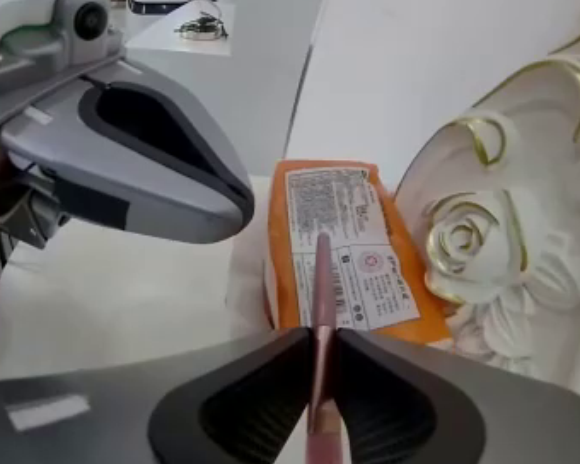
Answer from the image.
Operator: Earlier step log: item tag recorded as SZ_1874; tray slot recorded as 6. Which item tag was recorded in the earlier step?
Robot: The tag was SZ_1874.
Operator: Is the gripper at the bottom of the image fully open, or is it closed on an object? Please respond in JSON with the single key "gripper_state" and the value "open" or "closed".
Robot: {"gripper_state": "closed"}
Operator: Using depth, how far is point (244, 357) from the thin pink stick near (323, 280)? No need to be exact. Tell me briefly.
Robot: approx 60 mm
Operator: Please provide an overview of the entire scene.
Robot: The view looks over a pale surface on which an orange package with a white printed label rests next to a white decorative piece with gold-edged floral relief. In the foreground, dark gripper fingers hold a slim pink object, while a grey mechanical device with a dark opening occupies the upper left. A small tangle of dark, wiry material is visible on a white surface in the background.
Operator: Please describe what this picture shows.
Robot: A gripper holds a slender pink stick-like object in front of an orange package with a white printed label, beside a white ornament with gold trim.
